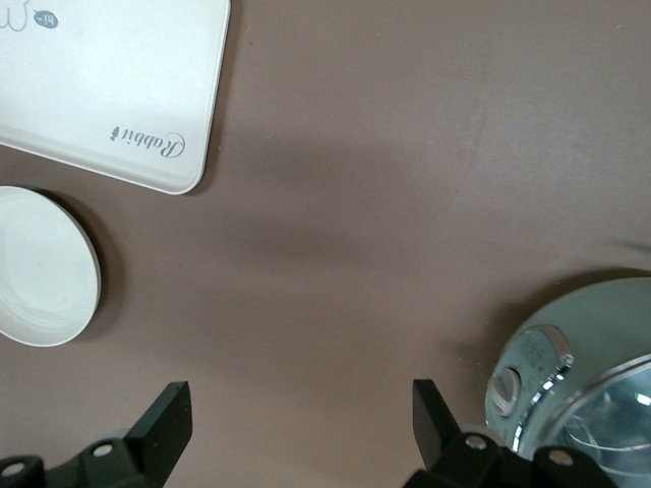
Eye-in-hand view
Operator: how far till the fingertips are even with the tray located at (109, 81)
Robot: 28 centimeters
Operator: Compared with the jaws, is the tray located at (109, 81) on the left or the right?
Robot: Left
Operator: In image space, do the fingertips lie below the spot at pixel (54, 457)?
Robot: No
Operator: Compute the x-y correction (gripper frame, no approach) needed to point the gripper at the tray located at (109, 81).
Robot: Left by 22 centimeters and up by 20 centimeters
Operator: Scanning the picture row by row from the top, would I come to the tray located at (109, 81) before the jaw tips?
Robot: Yes
